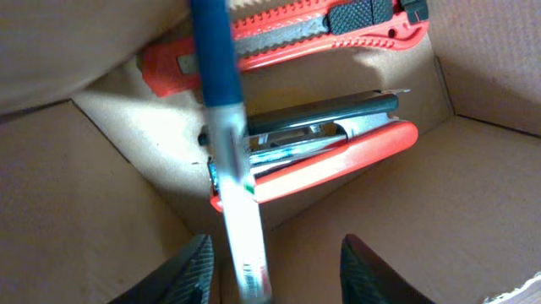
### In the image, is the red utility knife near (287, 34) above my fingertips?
Yes.

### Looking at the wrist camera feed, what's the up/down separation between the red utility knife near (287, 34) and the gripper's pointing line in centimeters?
Up by 6.5 cm.

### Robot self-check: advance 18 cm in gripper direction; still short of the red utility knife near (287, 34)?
No.

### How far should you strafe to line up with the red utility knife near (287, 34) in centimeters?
Right by 0.8 cm.

